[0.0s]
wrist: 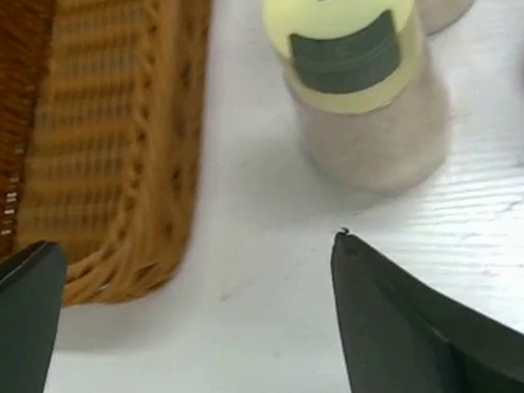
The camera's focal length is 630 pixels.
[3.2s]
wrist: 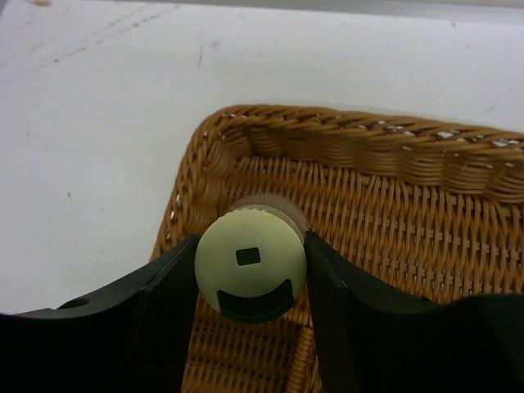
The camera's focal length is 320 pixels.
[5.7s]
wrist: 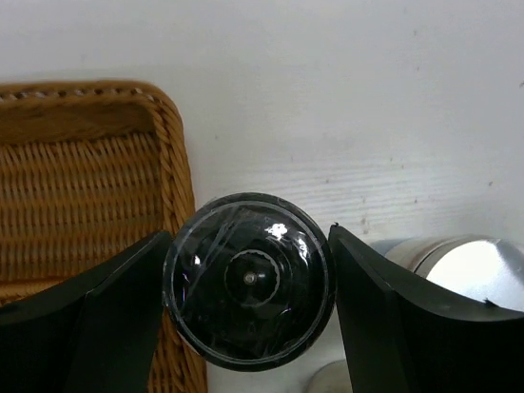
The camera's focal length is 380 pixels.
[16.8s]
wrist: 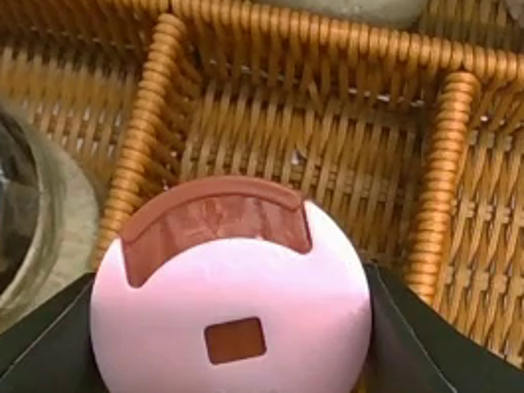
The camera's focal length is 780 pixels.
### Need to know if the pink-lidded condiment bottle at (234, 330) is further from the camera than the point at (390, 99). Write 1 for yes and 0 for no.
0

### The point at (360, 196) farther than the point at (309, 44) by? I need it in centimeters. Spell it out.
four centimetres

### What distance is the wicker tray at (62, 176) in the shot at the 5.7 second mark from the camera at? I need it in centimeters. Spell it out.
twenty-nine centimetres

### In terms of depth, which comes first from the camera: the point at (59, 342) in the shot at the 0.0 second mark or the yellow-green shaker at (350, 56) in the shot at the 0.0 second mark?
the yellow-green shaker at (350, 56) in the shot at the 0.0 second mark

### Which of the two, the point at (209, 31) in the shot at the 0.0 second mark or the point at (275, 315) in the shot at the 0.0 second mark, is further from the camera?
the point at (209, 31) in the shot at the 0.0 second mark

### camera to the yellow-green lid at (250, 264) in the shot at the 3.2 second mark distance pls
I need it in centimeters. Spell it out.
thirteen centimetres

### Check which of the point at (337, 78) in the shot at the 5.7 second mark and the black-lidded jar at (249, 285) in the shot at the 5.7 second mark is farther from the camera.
the point at (337, 78) in the shot at the 5.7 second mark

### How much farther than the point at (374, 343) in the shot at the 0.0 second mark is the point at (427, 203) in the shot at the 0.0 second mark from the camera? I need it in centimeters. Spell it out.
sixteen centimetres

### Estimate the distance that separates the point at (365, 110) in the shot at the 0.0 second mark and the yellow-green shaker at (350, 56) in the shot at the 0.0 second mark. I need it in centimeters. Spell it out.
three centimetres

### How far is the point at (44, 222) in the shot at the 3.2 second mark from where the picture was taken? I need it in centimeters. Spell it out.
thirty centimetres

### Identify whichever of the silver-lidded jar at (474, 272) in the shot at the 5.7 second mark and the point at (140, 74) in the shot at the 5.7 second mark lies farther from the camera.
the point at (140, 74) in the shot at the 5.7 second mark

